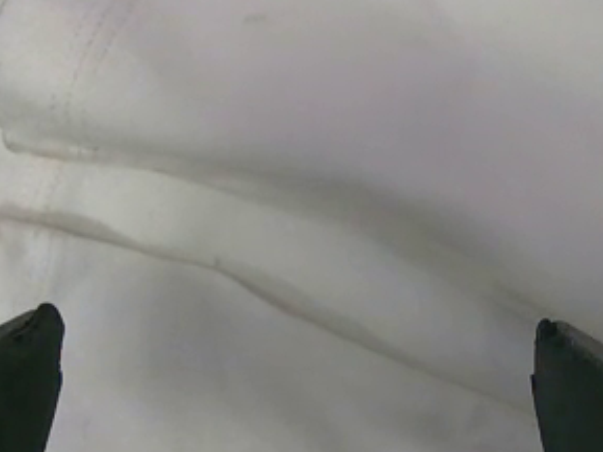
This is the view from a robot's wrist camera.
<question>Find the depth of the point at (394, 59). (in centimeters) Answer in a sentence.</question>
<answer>The distance between the lens and the point at (394, 59) is 18.6cm.</answer>
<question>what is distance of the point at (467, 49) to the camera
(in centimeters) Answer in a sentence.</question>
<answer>In this image, the depth of the point at (467, 49) is roughly 18.5cm.</answer>
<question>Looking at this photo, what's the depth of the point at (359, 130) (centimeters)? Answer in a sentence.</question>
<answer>The point at (359, 130) has a depth from the camera of 18.9cm.</answer>
